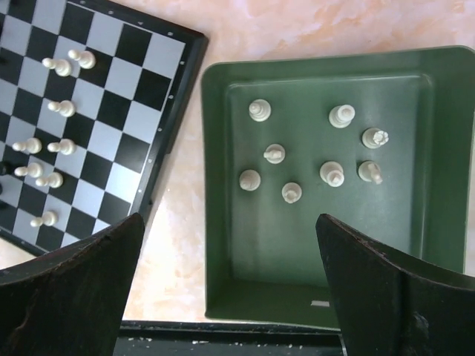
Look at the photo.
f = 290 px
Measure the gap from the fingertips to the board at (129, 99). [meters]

Measured at the fingertips, my distance to the board is 0.185 meters.

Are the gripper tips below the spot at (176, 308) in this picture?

No.

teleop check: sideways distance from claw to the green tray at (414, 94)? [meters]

The sideways correction needed to align the end effector with the green tray is 0.149 meters to the right.

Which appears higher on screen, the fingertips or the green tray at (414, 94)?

The green tray at (414, 94) is higher in the picture.

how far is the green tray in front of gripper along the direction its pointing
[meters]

Looking down the gripper's axis, the fingertips are behind the green tray by 0.125 meters.

